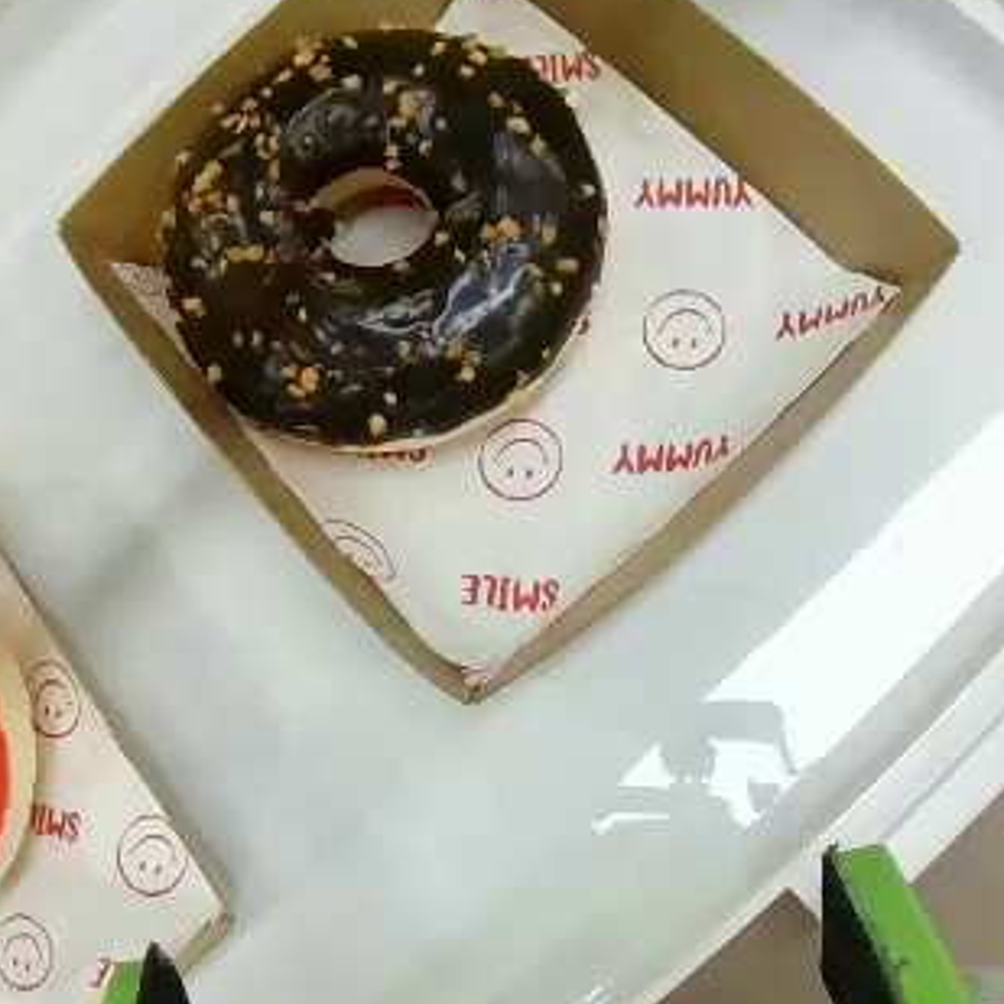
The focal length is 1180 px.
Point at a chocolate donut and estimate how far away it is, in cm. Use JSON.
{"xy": [336, 352], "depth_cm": 22.3}
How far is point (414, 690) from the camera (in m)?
0.243
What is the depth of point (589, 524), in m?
0.239
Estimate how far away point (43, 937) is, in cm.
24.7
